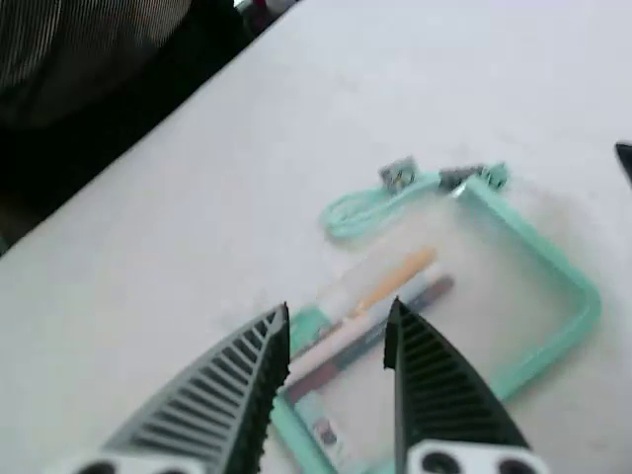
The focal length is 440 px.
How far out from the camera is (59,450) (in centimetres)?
35.3

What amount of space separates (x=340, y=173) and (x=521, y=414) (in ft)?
0.699

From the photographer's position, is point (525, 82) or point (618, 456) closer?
point (618, 456)

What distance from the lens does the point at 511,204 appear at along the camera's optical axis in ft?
1.022

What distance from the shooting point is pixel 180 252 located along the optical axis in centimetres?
38.8

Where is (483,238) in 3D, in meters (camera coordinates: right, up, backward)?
(0.116, 0.001, -0.310)

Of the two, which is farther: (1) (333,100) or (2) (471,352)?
(1) (333,100)

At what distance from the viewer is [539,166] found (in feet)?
1.034

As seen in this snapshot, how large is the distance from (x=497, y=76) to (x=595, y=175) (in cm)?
10.9

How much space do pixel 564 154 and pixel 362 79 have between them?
17.5 centimetres

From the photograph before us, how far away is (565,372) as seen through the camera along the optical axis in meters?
0.266

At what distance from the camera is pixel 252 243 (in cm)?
36.8

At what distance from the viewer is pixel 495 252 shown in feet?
0.999

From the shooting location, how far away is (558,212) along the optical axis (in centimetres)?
30.0

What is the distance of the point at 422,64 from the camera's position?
0.379m

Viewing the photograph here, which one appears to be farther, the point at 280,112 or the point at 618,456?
the point at 280,112

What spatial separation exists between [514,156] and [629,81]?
0.315ft

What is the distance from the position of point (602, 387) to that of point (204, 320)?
27.3 centimetres

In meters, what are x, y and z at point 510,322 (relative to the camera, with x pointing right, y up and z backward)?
(0.123, -0.053, -0.285)

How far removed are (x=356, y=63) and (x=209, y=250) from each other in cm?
21.2

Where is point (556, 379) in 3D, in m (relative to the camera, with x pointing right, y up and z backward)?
(0.142, -0.083, -0.266)
